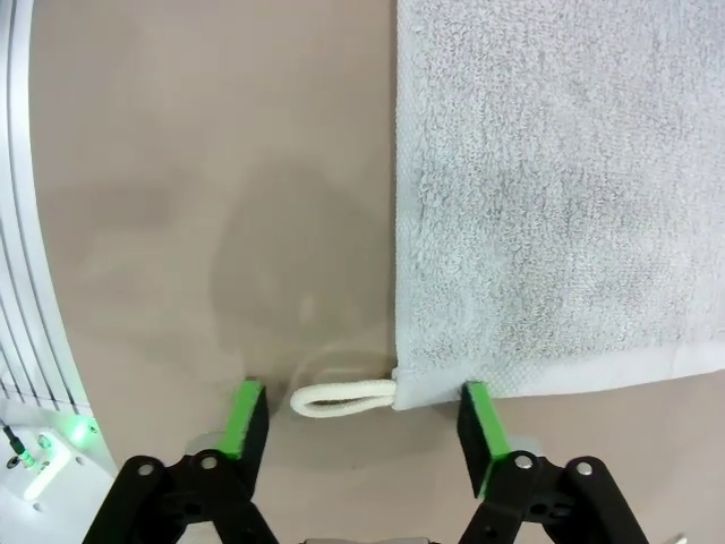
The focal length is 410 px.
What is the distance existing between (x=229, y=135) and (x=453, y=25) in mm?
74

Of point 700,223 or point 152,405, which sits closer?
point 700,223

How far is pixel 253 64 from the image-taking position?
10.5 centimetres

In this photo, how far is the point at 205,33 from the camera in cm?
10.1

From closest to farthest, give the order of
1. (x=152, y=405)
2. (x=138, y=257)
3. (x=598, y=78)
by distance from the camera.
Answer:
(x=598, y=78) < (x=138, y=257) < (x=152, y=405)

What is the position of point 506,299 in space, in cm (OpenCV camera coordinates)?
(4.8, 0.6, 13.2)

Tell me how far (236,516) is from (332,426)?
0.077 meters

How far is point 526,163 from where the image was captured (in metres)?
0.116

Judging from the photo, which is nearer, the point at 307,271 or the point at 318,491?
the point at 307,271

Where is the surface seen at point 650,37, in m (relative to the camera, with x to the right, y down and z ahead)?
(0.099, -0.084, 0.097)

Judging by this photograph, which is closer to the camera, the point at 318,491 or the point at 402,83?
the point at 402,83

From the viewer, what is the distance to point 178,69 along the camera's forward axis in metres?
0.105

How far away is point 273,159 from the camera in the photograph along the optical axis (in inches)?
4.55

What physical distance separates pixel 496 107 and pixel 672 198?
0.254ft

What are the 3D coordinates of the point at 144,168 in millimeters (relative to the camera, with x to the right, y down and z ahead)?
(-71, -36, 116)

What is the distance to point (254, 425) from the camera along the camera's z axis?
0.114m

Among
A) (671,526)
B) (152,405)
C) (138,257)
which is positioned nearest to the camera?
(138,257)

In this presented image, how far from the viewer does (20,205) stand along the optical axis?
9.94 inches

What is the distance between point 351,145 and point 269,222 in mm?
34

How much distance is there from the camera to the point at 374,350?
13.9 centimetres

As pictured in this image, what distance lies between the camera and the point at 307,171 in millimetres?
117

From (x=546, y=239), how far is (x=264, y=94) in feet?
0.324

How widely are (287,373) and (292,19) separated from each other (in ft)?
0.382
